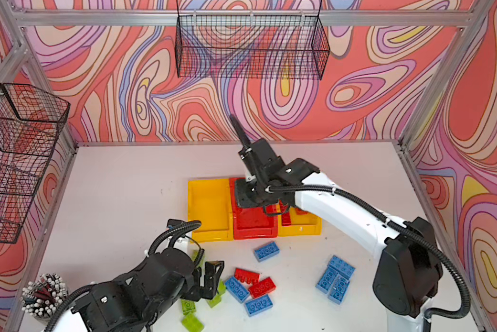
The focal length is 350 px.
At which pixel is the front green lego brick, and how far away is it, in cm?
(195, 326), 82.6 cm
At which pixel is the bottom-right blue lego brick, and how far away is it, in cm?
(338, 291), 88.3 cm
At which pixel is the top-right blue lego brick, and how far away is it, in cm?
(338, 266), 92.6 cm
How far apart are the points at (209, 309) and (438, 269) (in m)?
0.528
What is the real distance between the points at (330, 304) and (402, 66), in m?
0.744
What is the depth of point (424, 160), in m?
1.189
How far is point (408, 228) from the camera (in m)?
0.522
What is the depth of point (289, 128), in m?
1.253
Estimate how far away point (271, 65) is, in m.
1.068
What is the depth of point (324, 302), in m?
0.880
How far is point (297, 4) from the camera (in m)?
0.938
